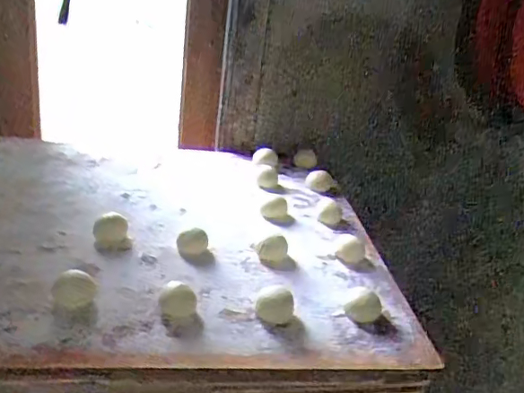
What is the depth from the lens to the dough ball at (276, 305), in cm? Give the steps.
Opposite edges: (254, 305), (294, 305)
Real span parallel to the image plane: about 3.4 cm
Span in the image = 294 - 254 = 40 px
Focal length: about 520 px
Depth = focal length * real span / span in the image = 520 * 3.4 / 40 = 44.2 cm
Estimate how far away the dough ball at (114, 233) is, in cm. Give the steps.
Opposite edges: (92, 230), (127, 230)
Real span parallel to the image plane: about 3.5 cm
Span in the image = 127 - 92 = 35 px
Depth = focal length * real span / span in the image = 520 * 3.5 / 35 = 52.0 cm
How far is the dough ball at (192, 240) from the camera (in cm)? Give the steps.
Opposite edges: (176, 241), (208, 241)
Real span parallel to the image plane: about 3.2 cm
Span in the image = 208 - 176 = 32 px
Depth = focal length * real span / span in the image = 520 * 3.2 / 32 = 52.0 cm
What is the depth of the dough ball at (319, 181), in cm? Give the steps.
Opposite edges: (305, 181), (333, 181)
Real span parallel to the image plane: about 3.8 cm
Span in the image = 333 - 305 = 28 px
Depth = focal length * real span / span in the image = 520 * 3.8 / 28 = 70.6 cm
